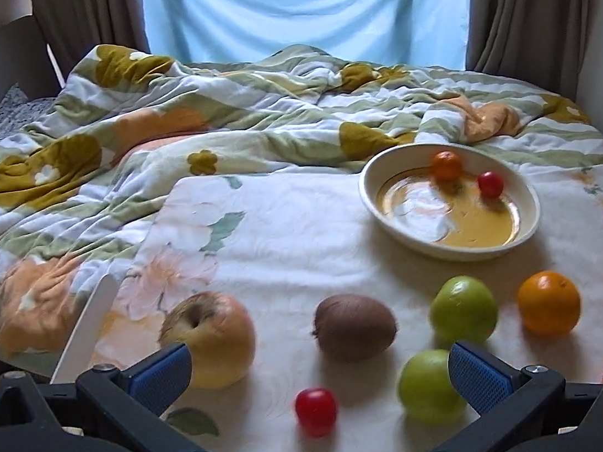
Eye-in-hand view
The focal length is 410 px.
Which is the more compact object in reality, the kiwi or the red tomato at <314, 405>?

red tomato

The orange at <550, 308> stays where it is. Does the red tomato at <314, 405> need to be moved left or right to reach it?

right

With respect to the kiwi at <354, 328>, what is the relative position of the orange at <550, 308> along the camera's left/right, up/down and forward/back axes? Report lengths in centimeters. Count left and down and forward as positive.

(-15.7, -0.9, 0.0)

